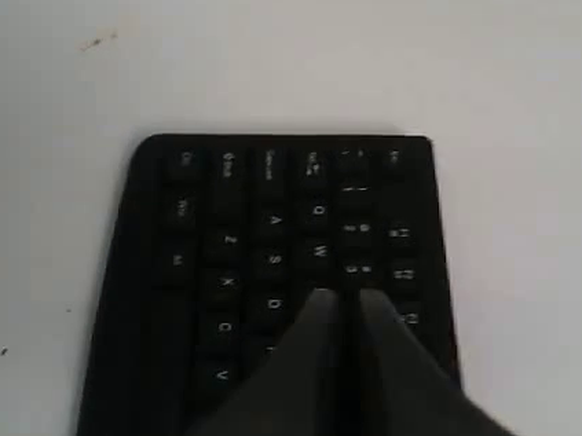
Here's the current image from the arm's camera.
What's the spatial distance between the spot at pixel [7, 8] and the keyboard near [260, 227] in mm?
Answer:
The actual distance between the spot at pixel [7, 8] and the keyboard near [260, 227] is close to 191 millimeters.
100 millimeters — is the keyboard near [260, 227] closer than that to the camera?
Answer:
nope
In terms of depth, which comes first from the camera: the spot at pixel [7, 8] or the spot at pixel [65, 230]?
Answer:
Of the spot at pixel [7, 8] and the spot at pixel [65, 230], nearest the camera position is the spot at pixel [65, 230].
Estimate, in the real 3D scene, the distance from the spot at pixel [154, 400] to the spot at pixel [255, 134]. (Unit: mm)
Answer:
The actual distance between the spot at pixel [154, 400] and the spot at pixel [255, 134] is close to 125 millimeters.
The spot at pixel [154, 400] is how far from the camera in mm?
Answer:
The spot at pixel [154, 400] sits 260 millimeters from the camera.
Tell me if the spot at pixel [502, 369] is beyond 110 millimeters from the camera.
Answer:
yep
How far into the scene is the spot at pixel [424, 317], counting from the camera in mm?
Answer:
Judging by eye, the spot at pixel [424, 317] is 273 millimeters from the camera.
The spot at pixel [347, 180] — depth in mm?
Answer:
Judging by eye, the spot at pixel [347, 180] is 300 millimeters from the camera.
